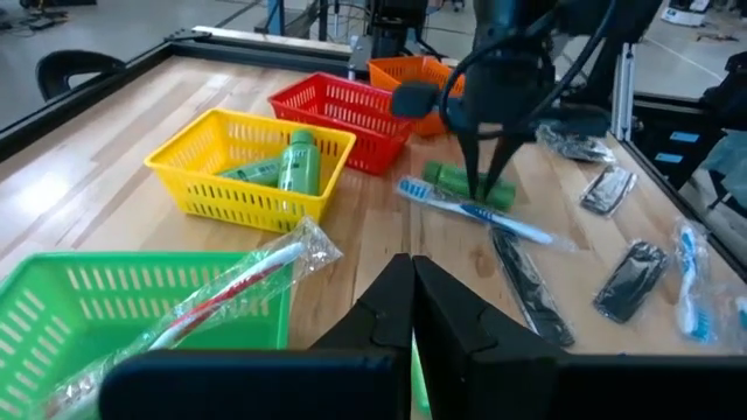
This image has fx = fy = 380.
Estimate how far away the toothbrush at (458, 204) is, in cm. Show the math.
True size ≈ 16.4 cm
Opposite edges: (398, 183), (553, 237)
Apparent size = √((553 − 398)² + (237 − 183)²) = 164 px
Depth = focal length × true size ÷ apparent size = 380 × 16.4 ÷ 164 = 38.0 cm
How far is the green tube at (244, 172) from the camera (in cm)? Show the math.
True size ≈ 5.2 cm
Opposite edges: (222, 172), (279, 172)
Apparent size = 279 − 222 = 57 px
Depth = focal length × true size ÷ apparent size = 380 × 5.2 ÷ 57 = 34.7 cm
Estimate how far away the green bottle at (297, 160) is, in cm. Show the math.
True size ≈ 3.4 cm
Opposite edges: (281, 159), (318, 163)
Apparent size = √((318 − 281)² + (163 − 159)²) = 37 px
Depth = focal length × true size ÷ apparent size = 380 × 3.4 ÷ 37 = 34.9 cm
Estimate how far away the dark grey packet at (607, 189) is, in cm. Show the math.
True size ≈ 3.9 cm
Opposite edges: (594, 179), (621, 200)
Apparent size = √((621 − 594)² + (200 − 179)²) = 34 px
Depth = focal length × true size ÷ apparent size = 380 × 3.9 ÷ 34 = 43.6 cm
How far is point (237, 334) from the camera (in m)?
0.25
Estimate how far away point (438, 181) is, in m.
0.40
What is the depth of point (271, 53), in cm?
64.4
